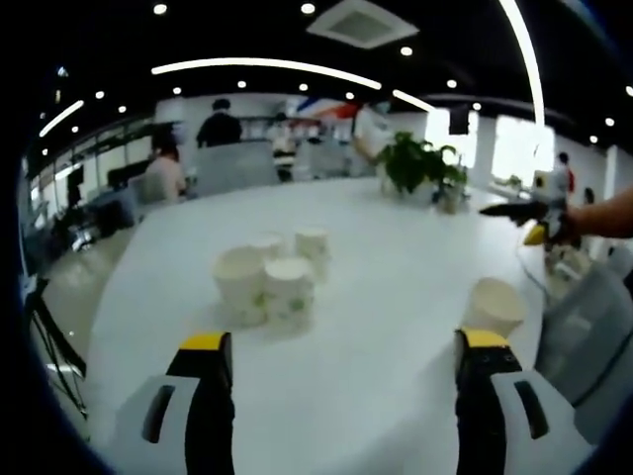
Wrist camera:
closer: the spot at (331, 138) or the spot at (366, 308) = the spot at (366, 308)
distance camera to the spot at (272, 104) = 4035 mm
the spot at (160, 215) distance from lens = 640 mm
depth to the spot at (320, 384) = 175 mm
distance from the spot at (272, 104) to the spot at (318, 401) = 5403 mm
